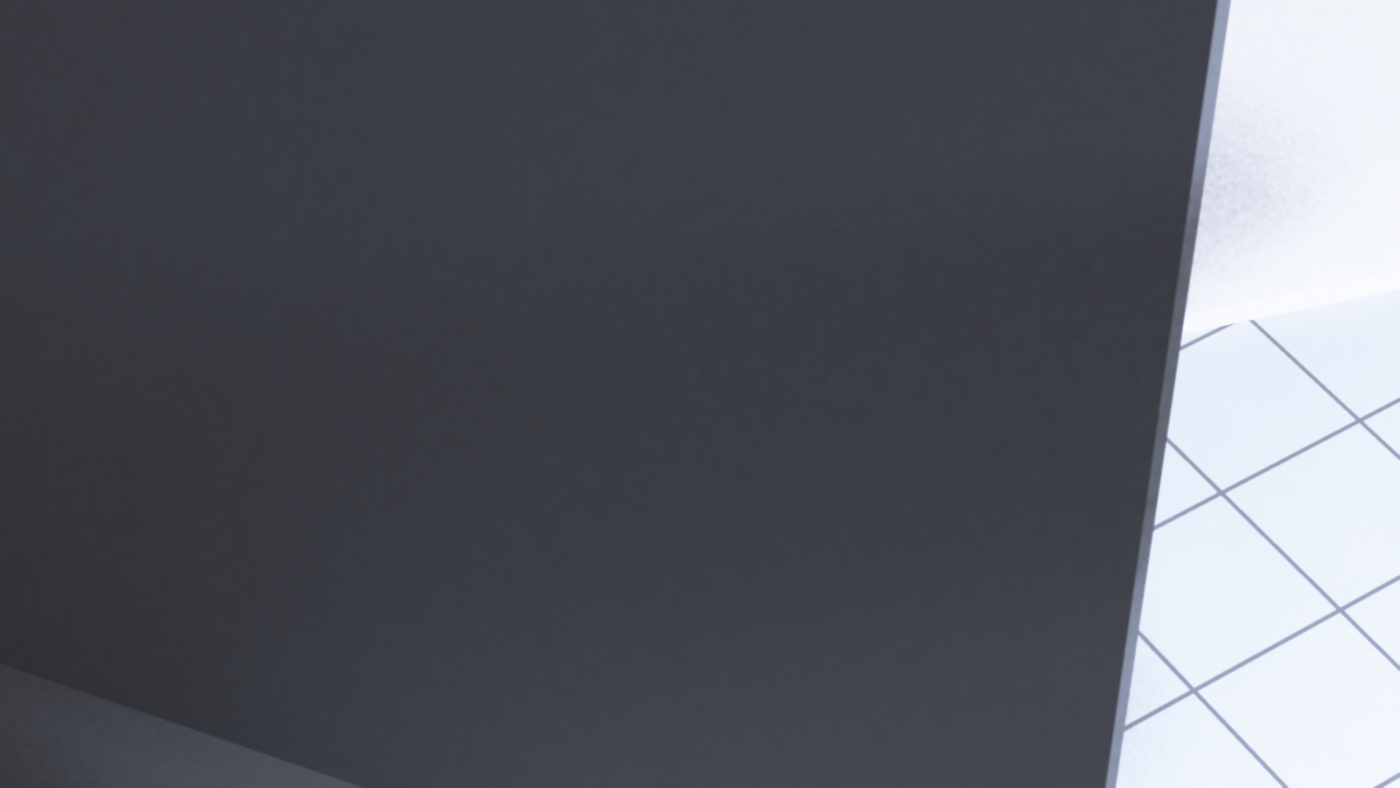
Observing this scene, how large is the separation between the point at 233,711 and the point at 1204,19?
250mm

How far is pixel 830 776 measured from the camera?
48.1cm

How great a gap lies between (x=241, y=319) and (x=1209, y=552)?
0.300m

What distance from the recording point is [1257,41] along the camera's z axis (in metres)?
0.805

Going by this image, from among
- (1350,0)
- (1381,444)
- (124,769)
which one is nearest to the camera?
(124,769)

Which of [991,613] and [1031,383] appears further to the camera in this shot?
[991,613]

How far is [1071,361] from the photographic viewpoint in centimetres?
39.8

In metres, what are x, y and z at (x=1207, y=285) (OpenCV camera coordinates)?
(0.121, -0.026, 0.744)

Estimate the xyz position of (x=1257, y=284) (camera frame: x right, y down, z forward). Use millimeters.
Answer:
(132, -26, 744)

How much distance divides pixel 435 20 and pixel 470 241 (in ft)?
0.126

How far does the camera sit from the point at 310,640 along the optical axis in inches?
20.16

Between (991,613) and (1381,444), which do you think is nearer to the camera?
(991,613)

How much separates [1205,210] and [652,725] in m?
0.316

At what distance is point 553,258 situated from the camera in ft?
1.388

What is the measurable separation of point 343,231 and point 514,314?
27mm

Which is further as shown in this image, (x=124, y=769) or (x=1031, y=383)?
(x=124, y=769)

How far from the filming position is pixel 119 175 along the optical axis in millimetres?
447

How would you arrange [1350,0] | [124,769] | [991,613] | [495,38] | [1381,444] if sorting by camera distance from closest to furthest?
1. [495,38]
2. [991,613]
3. [124,769]
4. [1381,444]
5. [1350,0]

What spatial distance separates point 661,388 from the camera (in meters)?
0.433

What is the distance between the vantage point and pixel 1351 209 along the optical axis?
762 mm

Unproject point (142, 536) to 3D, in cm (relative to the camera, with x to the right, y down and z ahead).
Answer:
(-9.1, 2.3, 51.0)

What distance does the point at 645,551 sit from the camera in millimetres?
460

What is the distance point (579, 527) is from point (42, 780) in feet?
0.733
